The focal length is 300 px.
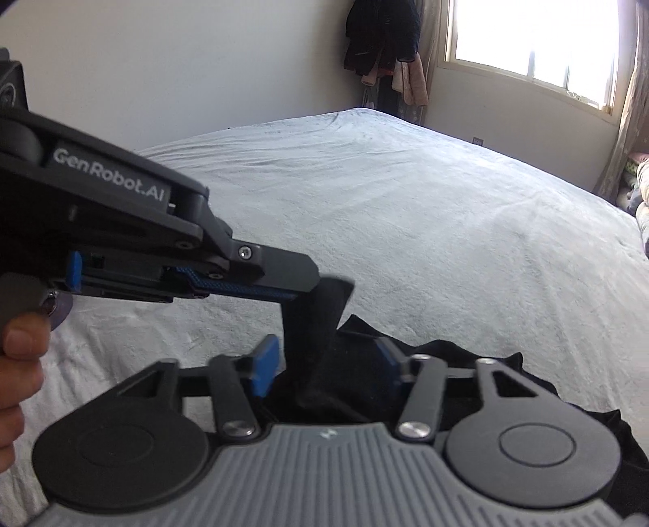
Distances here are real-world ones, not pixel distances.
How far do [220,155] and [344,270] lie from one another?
21.88 inches

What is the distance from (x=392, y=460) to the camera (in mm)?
48

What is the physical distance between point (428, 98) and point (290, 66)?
1087mm

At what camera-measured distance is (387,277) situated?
34.7 cm

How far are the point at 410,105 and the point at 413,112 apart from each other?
79 mm

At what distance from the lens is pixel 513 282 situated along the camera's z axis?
0.354 meters

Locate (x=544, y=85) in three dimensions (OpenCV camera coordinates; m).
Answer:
(1.604, -1.354, 1.463)

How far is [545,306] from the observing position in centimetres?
31.4

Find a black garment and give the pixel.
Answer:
[448,352]

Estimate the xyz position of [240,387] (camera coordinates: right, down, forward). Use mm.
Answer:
(-23, 32, 75)

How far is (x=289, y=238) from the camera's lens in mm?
403

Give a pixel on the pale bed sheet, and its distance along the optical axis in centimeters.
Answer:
(405, 211), 50.1 centimeters

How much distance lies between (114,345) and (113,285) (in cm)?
17.8

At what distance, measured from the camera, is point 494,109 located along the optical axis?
1782 millimetres

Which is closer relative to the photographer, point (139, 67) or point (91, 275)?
point (91, 275)

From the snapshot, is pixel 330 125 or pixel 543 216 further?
pixel 330 125

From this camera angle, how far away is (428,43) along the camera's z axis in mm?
1783

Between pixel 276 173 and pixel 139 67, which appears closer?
pixel 276 173

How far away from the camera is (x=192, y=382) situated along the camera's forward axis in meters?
0.082
